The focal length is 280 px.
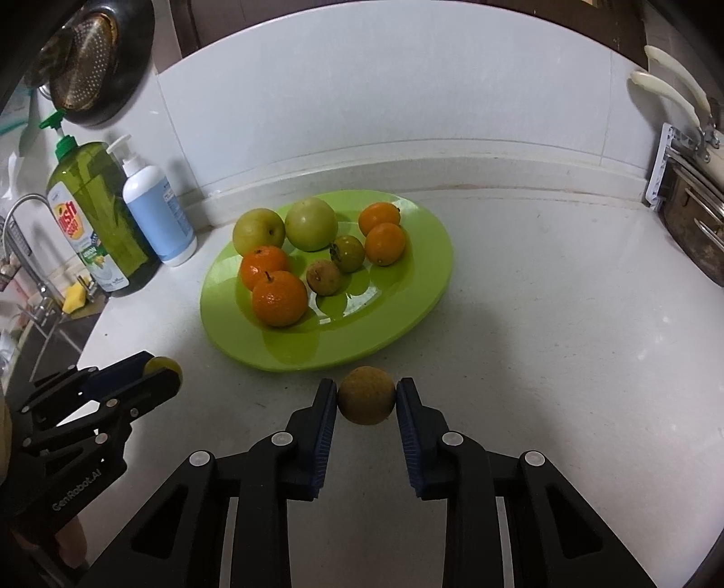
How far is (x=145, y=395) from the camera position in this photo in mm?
111

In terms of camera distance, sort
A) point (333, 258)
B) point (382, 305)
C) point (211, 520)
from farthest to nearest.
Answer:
1. point (333, 258)
2. point (382, 305)
3. point (211, 520)

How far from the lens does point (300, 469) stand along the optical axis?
70 mm

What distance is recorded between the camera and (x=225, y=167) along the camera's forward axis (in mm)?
298

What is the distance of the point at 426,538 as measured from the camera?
0.344 feet

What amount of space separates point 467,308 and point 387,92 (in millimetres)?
248

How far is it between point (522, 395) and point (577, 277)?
0.135 meters

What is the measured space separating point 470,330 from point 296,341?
0.119 m

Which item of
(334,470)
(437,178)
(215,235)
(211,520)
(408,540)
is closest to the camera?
(211,520)

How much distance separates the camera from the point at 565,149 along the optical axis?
0.868ft

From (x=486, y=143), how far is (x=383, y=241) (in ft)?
0.707

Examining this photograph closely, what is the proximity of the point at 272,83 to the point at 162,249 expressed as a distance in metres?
0.238

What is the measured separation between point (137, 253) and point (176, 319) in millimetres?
140

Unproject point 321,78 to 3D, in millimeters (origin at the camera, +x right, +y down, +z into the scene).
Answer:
(-48, -254, 222)

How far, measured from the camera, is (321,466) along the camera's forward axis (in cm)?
7.6

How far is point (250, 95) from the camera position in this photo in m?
0.229

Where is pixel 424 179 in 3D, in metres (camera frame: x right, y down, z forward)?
(0.072, -0.161, 0.310)

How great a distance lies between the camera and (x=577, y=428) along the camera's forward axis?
0.406 ft

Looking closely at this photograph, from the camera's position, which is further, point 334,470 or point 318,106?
point 318,106

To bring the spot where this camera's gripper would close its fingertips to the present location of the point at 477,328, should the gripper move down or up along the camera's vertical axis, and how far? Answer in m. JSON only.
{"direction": "up", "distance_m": 0.025}

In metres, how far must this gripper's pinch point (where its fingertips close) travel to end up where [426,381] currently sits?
0.051

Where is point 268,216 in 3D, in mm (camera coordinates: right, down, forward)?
(-89, -85, 232)

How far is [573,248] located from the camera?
0.731 feet

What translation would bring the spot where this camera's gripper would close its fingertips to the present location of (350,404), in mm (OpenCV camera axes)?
(-7, 1, -21)

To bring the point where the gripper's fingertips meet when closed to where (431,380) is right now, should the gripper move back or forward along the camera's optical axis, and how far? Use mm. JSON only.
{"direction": "forward", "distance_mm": 36}

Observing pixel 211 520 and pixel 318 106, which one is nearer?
pixel 211 520

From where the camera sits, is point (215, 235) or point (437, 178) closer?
point (437, 178)
